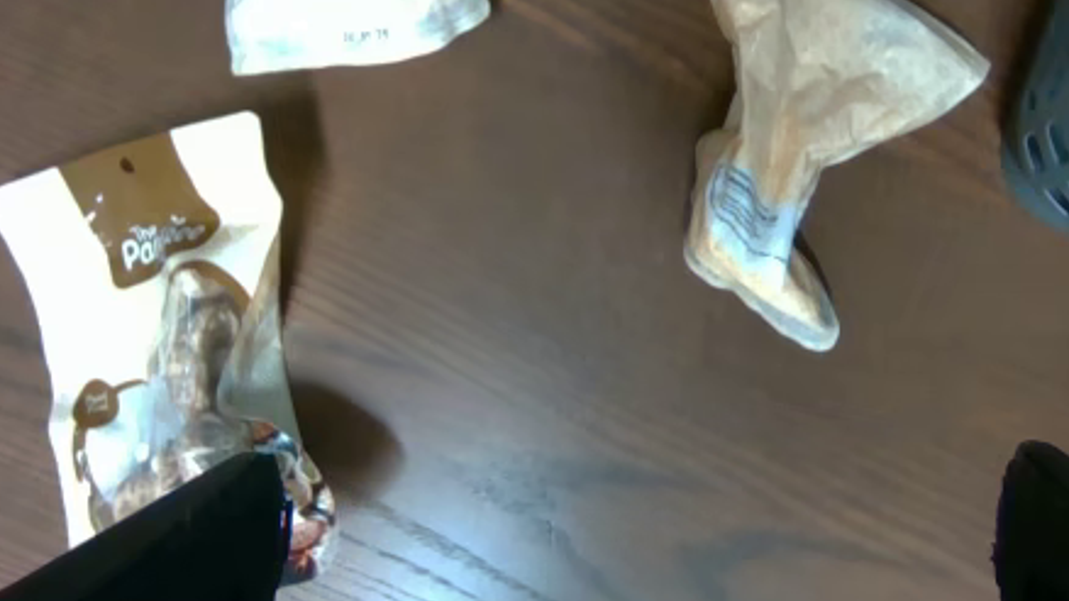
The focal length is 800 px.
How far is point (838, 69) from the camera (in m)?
0.371
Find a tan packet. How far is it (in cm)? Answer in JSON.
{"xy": [137, 228], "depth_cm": 37.7}
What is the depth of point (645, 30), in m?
0.411
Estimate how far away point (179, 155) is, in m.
0.356
